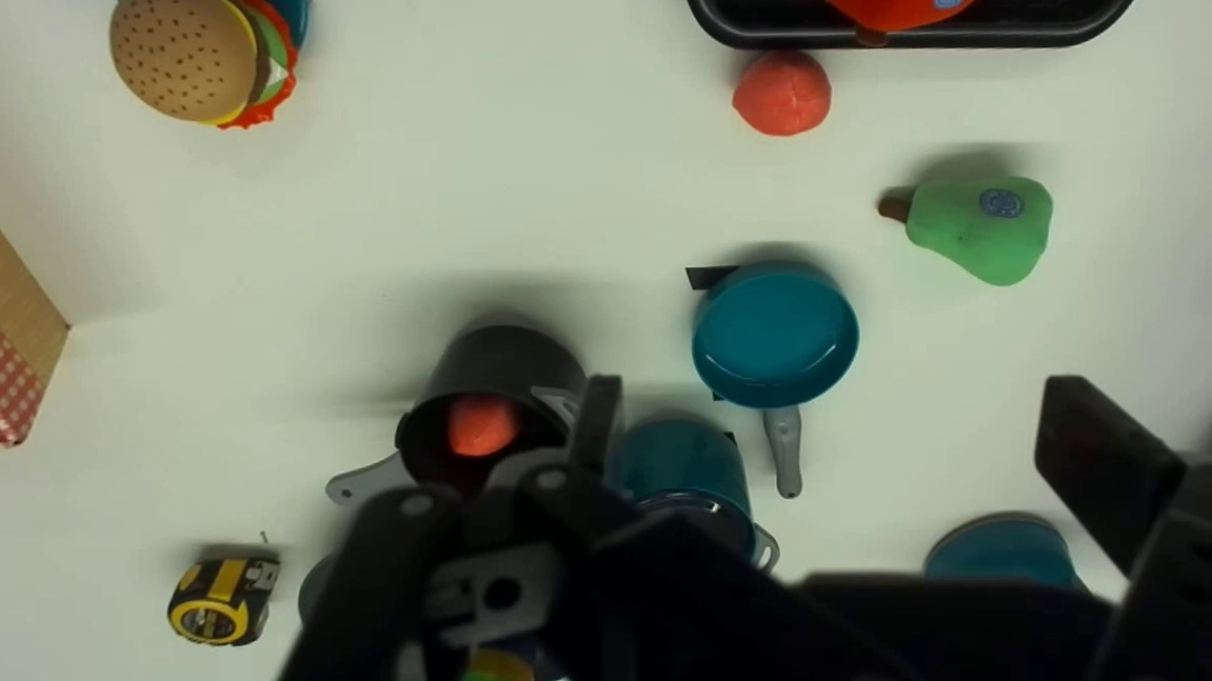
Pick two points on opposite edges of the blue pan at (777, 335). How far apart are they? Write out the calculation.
Physical size ≈ 10.4 cm
Edge pixels: (736, 403), (856, 320)
Apparent size = sqrt((856 - 736)^2 + (403 - 320)^2) = 146 px
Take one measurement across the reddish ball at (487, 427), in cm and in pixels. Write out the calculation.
Physical size ≈ 4.8 cm
Edge pixels: (448, 427), (519, 427)
Apparent size = 519 - 448 = 71 px
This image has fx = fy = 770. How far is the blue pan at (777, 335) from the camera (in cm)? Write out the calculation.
Distance = focal length * physical size / apparent size = 770 * 10.4 / 146 = 54.8 cm
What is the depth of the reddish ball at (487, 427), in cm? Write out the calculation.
Distance = focal length * physical size / apparent size = 770 * 4.8 / 71 = 52.1 cm
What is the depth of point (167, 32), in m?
0.37
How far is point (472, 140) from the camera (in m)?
0.47
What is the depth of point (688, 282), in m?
0.53
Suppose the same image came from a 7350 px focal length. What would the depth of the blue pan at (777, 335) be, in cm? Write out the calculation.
Distance = focal length * physical size / apparent size = 7350 * 10.4 / 146 = 523.6 cm
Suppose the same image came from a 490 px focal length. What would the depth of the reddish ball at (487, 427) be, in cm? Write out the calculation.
Distance = focal length * physical size / apparent size = 490 * 4.8 / 71 = 33.1 cm
